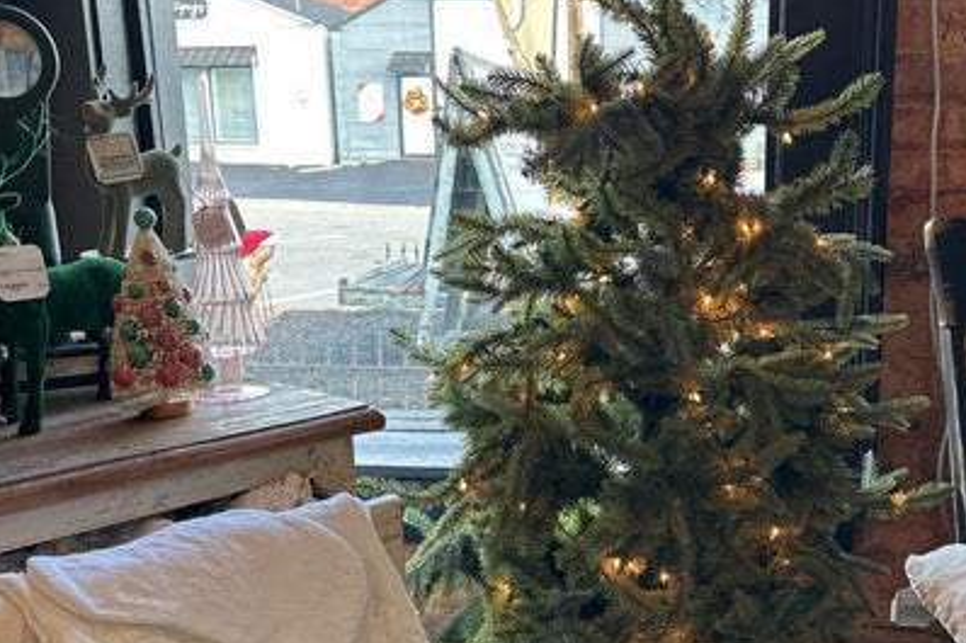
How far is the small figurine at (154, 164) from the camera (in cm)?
150.0
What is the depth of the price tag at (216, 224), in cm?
148.6
